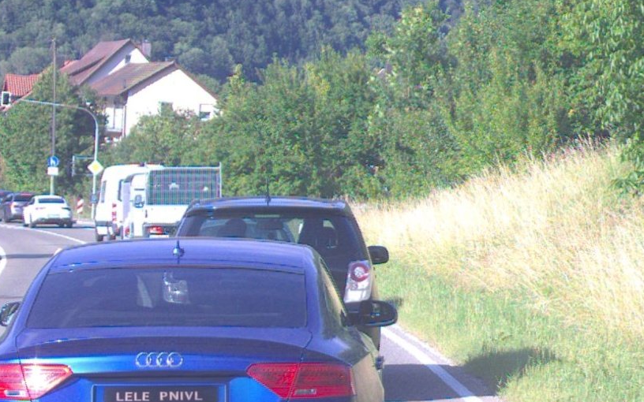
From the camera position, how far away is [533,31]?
7243 centimetres

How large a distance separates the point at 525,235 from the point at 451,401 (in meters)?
20.1

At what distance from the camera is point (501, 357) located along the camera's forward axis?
2514cm

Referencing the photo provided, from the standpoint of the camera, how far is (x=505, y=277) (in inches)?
1499

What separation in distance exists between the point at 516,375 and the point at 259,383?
12723 mm

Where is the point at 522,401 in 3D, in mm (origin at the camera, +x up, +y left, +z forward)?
(-1569, -1570, 21194)

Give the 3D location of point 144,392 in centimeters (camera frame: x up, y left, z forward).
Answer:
(-76, 71, 1085)

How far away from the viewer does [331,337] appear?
11.1m

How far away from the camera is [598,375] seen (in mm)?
21206

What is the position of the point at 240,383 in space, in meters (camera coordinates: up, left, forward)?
(-0.72, 0.32, 10.80)

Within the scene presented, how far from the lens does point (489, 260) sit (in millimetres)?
41202

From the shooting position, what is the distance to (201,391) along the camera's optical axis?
1083 cm

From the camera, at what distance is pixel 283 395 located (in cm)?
1080

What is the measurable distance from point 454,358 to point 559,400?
697 centimetres

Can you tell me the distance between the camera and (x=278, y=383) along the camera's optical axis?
10.8 m
